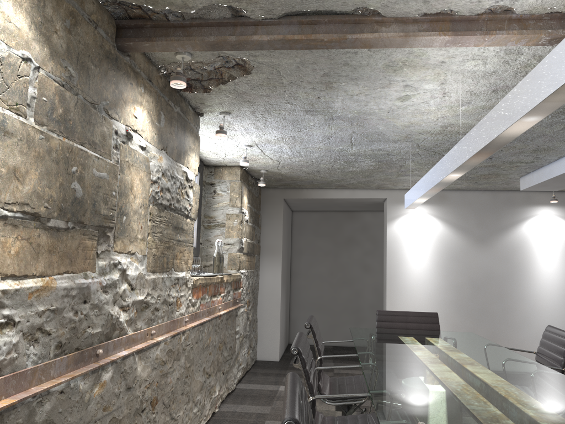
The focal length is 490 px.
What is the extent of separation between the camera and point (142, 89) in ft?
7.52

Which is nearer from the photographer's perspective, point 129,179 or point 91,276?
point 91,276

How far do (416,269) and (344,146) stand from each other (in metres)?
2.58

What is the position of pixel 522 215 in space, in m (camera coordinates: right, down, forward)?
(2.89, 0.04, 5.91)

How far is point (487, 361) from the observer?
2.49 meters

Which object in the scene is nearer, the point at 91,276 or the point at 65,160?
the point at 65,160

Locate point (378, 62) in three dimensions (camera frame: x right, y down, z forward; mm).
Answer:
(462, -720, 2362)

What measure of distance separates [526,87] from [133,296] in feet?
5.77

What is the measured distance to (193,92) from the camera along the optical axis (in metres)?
2.85

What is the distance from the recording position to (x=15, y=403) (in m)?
1.29

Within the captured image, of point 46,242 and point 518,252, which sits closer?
point 46,242

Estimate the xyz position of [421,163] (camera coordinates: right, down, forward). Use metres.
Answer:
(1.29, -0.45, 4.56)

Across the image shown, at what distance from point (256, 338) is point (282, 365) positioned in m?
0.46

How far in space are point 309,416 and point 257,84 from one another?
1.88m

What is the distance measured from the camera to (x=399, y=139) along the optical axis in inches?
148

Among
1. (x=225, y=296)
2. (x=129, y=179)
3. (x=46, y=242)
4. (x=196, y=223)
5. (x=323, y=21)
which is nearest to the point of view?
(x=46, y=242)

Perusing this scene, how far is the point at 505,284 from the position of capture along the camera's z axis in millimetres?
5839

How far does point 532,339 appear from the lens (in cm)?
574

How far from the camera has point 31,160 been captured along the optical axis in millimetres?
1450

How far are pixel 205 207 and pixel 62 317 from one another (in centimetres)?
329

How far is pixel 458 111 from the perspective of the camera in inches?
120

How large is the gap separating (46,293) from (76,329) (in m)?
0.24

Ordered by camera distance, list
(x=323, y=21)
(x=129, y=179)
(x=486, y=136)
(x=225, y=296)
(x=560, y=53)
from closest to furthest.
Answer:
(x=560, y=53) → (x=486, y=136) → (x=323, y=21) → (x=129, y=179) → (x=225, y=296)
